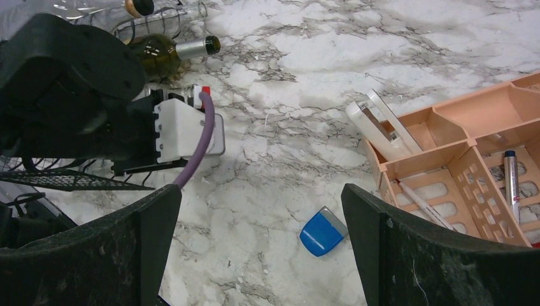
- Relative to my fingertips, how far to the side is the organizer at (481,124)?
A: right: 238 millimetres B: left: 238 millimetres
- A: right: 238 millimetres
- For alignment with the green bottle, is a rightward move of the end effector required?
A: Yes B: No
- B: No
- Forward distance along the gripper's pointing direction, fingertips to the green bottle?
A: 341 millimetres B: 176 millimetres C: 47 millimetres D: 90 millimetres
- A: 341 millimetres
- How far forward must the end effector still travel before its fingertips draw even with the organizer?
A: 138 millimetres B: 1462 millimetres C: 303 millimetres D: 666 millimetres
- A: 138 millimetres
